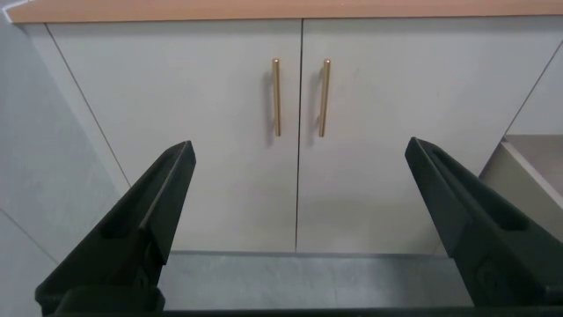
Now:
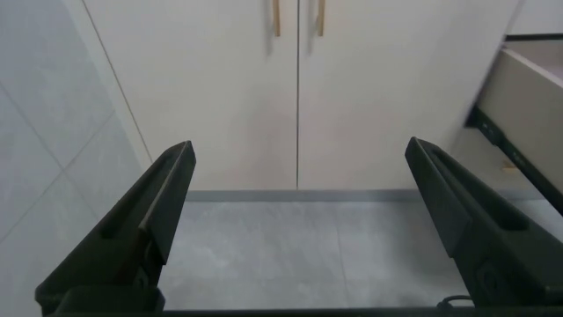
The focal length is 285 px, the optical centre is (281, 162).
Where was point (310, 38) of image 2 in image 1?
[311, 133]
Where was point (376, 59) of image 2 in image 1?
[376, 151]
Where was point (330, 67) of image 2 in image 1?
[330, 157]
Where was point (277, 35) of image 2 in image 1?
[278, 135]
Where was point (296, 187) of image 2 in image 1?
[294, 250]
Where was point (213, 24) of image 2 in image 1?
[213, 120]
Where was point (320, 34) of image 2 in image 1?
[321, 135]
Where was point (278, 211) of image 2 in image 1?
[275, 267]
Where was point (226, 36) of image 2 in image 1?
[226, 130]
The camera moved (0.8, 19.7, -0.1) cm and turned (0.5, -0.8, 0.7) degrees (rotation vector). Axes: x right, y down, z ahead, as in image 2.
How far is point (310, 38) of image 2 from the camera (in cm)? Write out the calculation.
Same point in image 1: (311, 133)
Lens distortion: small
Without the rotation = (311, 133) rotated by (-0.5, 0.8, -0.7) degrees = (315, 135)
Shift in y = 135 - 38 = 97 px
Pixels from centre = 135 - 162 = -27 px
Depth = (focal length · move down - pixels from centre · move ahead) / shift = (285 · 19.7 - (-27) · (-0.1)) / 97 = (5614.5 - 2.7) / 97 = 5611.8 / 97 = 57.9 cm
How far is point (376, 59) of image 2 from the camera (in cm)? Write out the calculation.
Same point in image 1: (376, 151)
Lens distortion: small
Without the rotation = (376, 151) rotated by (-0.5, 0.8, -0.7) degrees = (380, 152)
Shift in y = 152 - 59 = 93 px
Pixels from centre = 152 - 162 = -10 px
Depth = (focal length · move down - pixels from centre · move ahead) / shift = (285 · 19.7 - (-10) · (-0.1)) / 93 = (5614.5 - 1) / 93 = 5613.5 / 93 = 60.4 cm
